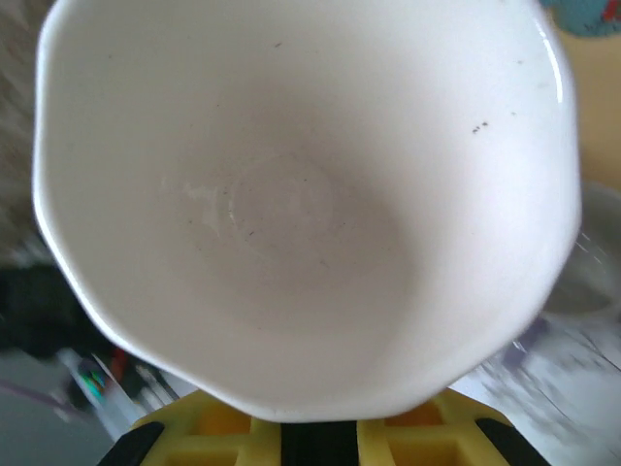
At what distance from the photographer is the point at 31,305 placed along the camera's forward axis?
1.156 feet

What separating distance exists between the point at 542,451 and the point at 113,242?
0.315 m

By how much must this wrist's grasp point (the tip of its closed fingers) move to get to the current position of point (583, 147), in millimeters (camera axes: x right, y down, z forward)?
(226, -108, 222)

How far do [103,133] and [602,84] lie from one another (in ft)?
1.327

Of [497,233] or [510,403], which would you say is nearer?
[497,233]

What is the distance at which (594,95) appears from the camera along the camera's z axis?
325 millimetres

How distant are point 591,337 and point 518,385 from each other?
0.204ft

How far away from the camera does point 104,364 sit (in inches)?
18.18

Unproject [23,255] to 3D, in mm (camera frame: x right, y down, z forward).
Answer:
(-493, 39, 638)

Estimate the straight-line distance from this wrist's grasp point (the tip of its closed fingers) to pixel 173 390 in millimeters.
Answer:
376

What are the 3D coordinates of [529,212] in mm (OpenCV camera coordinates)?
(35, -3, 61)

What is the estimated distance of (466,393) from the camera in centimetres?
29.2

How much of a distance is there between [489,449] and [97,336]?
0.458 meters

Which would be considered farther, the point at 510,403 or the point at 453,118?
the point at 510,403

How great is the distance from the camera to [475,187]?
72 millimetres

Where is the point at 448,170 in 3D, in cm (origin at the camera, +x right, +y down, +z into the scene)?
(2.8, -1.3, 7.8)

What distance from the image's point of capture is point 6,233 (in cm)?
62.0

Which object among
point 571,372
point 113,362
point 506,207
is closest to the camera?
point 506,207

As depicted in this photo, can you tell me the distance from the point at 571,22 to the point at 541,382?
0.314m

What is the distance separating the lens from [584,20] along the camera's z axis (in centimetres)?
33.0

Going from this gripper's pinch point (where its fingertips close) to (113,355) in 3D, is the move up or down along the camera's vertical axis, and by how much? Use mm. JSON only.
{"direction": "down", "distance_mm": 111}

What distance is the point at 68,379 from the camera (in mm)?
489

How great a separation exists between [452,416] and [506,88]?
0.057 metres

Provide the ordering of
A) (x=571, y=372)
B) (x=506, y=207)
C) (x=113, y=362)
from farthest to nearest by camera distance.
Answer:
1. (x=113, y=362)
2. (x=571, y=372)
3. (x=506, y=207)

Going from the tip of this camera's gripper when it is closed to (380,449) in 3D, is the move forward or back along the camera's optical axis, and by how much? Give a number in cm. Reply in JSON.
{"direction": "back", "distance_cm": 3.7}

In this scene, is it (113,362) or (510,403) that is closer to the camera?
(510,403)

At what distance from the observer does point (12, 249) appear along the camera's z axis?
0.636m
